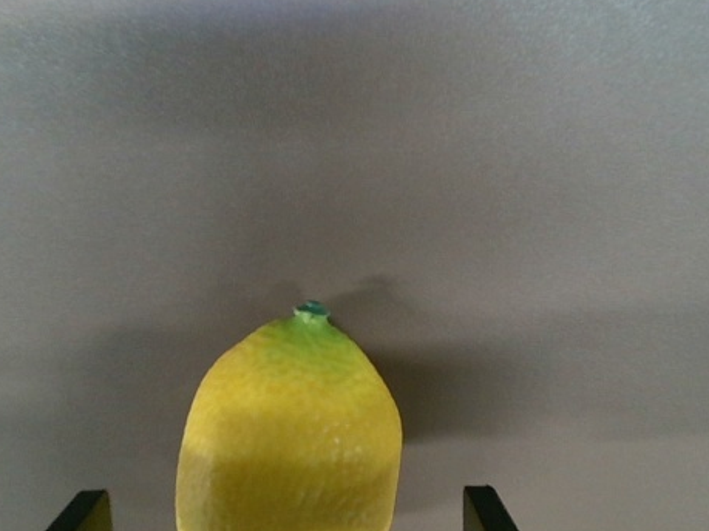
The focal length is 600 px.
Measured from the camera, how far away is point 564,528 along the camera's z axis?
0.672 feet

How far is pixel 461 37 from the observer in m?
0.148

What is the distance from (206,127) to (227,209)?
0.024m

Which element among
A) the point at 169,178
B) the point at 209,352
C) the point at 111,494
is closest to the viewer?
the point at 169,178

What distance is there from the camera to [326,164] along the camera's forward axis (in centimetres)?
16.4

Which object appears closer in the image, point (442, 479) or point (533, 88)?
point (533, 88)

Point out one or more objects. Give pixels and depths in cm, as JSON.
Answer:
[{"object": "lemon", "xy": [289, 480], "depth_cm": 13.8}]

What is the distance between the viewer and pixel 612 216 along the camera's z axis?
0.161 metres

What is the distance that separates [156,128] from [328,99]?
4.9 centimetres

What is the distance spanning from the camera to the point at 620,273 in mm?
167

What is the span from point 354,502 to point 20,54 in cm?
14.8

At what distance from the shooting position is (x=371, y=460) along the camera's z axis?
0.146 m

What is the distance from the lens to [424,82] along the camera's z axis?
0.153m

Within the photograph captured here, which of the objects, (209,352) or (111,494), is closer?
(209,352)

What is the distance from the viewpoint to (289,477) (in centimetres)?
13.8

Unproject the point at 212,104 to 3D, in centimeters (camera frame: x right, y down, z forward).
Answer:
(-3.8, -4.3, 16.0)

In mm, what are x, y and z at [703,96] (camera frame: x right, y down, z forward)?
(84, -41, 147)

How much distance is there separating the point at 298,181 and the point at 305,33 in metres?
0.038
